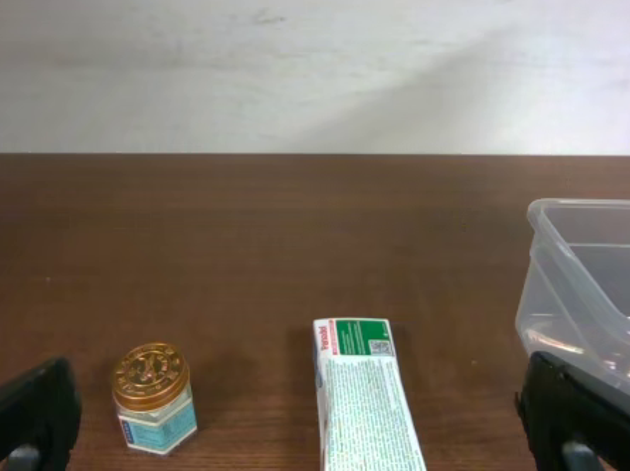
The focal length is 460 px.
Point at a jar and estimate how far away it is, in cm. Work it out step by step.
Location: (150, 385)
Endpoints: (116, 404), (191, 394)
Size in pixels = √((191 - 116)² + (404 - 394)²) = 76 px
Actual size ≈ 3.9 cm
Depth = focal length × actual size / size in pixels = 460 × 3.9 / 76 = 23.6 cm
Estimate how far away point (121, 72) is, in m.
0.582
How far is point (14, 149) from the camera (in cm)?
63.4
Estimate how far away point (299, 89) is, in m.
0.590
